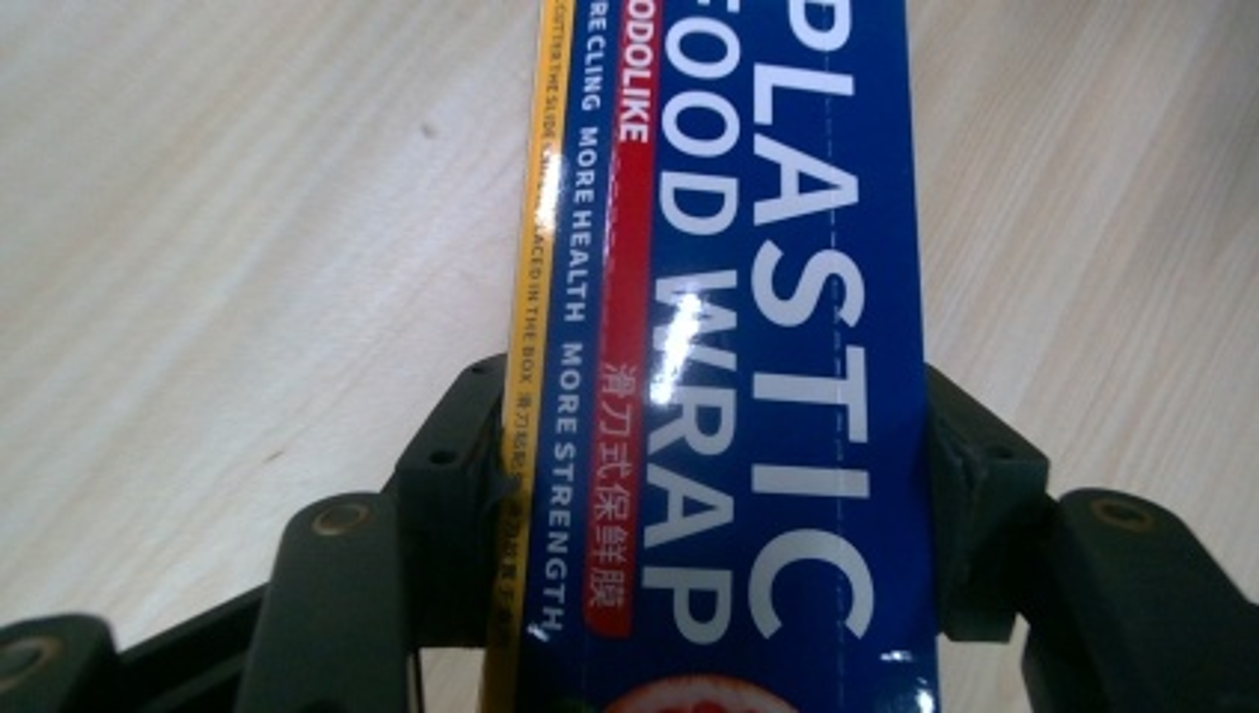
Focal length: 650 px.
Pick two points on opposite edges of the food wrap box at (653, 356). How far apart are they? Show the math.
True span ≈ 5.6 cm
Edges: (509, 356), (921, 356)
Apparent span = 921 − 509 = 412 px
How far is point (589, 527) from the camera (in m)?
0.078
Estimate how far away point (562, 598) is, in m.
0.076
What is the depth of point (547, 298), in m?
0.087
